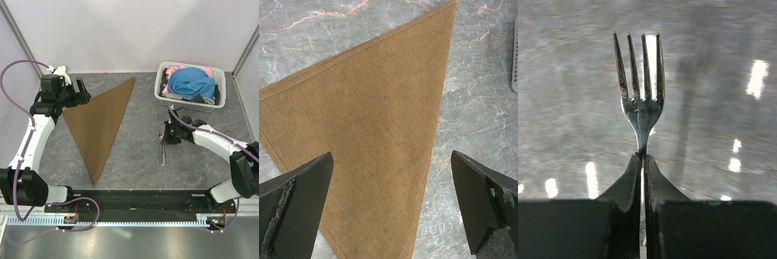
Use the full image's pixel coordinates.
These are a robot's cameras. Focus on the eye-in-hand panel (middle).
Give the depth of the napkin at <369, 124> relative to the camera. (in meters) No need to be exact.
Approximately 0.38 m.
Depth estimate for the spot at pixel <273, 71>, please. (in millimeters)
Approximately 349 mm.
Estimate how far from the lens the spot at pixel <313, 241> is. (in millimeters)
Approximately 116 mm.
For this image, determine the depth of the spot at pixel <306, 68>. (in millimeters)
Approximately 363 mm.
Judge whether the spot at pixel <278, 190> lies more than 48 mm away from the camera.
Yes.
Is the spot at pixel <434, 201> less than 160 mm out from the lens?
No.
